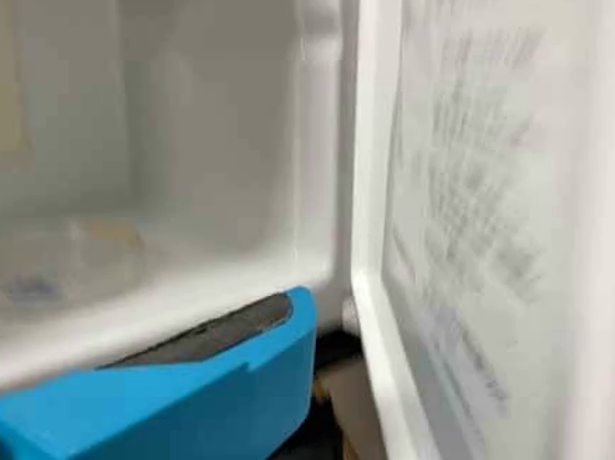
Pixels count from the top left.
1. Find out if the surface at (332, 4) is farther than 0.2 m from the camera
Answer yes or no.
yes
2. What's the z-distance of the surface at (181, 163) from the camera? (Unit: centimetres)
Roughly 48.2 cm.
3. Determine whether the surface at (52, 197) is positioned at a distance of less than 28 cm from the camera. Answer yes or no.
no
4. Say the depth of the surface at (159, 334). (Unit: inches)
About 12.2 in from the camera.
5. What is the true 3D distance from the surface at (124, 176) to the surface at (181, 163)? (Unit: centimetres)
Roughly 8.8 cm in a straight line.
